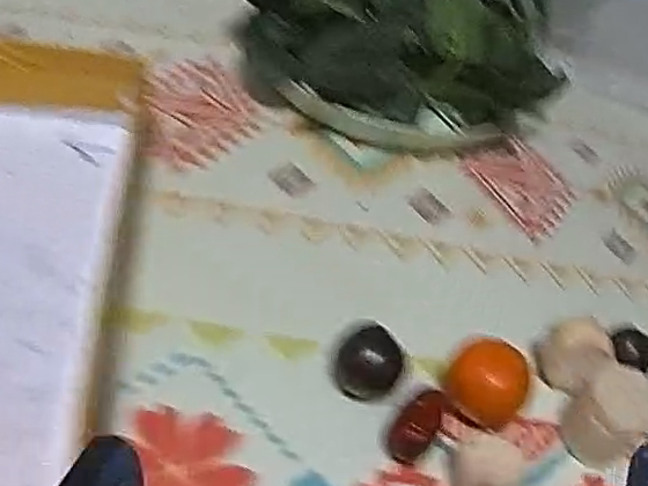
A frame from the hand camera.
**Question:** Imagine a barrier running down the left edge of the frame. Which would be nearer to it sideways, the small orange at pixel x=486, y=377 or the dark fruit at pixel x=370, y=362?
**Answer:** The dark fruit

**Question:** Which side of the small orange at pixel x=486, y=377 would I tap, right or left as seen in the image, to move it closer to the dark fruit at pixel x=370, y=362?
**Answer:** Right

